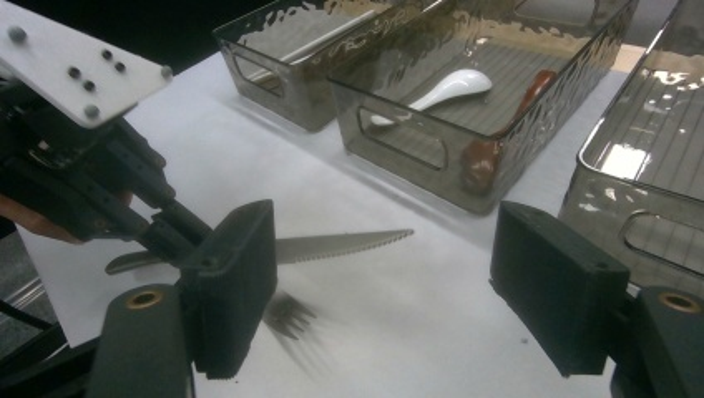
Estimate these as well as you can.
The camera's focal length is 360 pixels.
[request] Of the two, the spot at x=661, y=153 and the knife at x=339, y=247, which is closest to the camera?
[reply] knife at x=339, y=247
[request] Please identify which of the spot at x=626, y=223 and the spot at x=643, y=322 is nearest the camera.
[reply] spot at x=643, y=322
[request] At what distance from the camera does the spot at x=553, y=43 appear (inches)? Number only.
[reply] 15.4
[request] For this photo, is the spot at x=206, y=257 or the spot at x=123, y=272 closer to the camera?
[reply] spot at x=206, y=257
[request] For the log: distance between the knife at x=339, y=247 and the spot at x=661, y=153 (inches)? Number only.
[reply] 10.5
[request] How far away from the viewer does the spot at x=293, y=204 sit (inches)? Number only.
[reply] 12.2
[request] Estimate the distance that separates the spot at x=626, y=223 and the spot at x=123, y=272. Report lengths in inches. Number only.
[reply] 13.7
